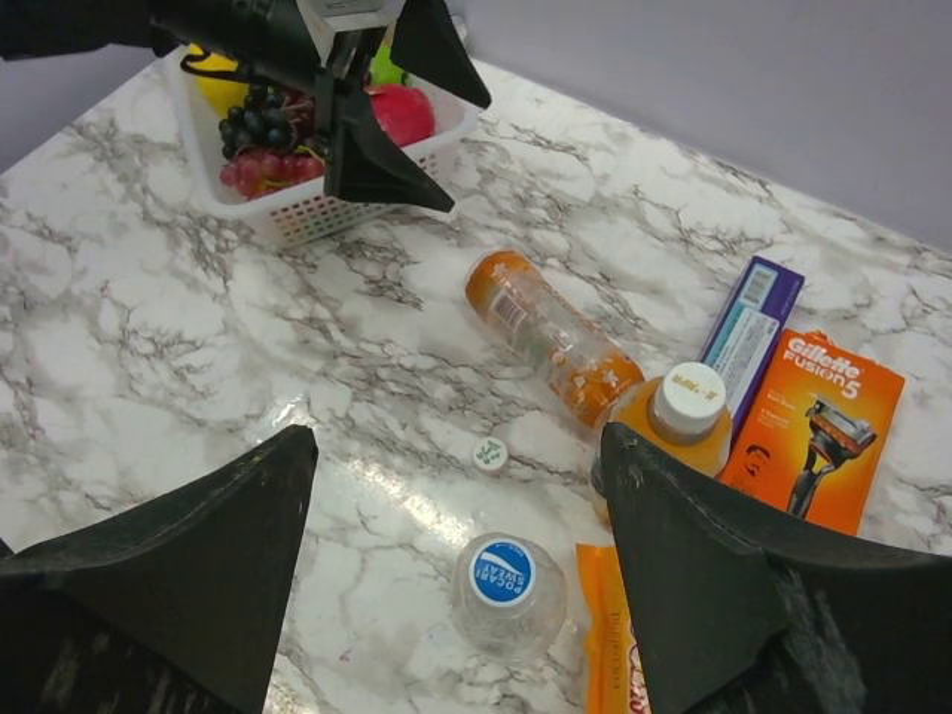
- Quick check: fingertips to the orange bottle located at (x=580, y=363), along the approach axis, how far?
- 20.5 cm or so.
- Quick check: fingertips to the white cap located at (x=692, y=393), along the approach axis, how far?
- Approx. 8.3 cm.
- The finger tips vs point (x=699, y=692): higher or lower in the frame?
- In the frame, the finger tips appear higher than point (x=699, y=692).
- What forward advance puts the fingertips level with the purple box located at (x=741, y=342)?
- 23.7 cm from the fingertips.
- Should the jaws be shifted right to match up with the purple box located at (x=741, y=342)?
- Yep.
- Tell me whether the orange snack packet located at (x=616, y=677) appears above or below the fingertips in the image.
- The orange snack packet located at (x=616, y=677) appears below the fingertips in the image.
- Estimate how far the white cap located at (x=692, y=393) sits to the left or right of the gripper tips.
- Around 10.7 cm to the right.
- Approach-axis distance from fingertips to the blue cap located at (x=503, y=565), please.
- I'd say 1.2 cm.
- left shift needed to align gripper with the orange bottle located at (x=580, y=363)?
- Nope.
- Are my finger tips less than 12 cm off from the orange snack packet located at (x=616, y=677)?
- Nope.
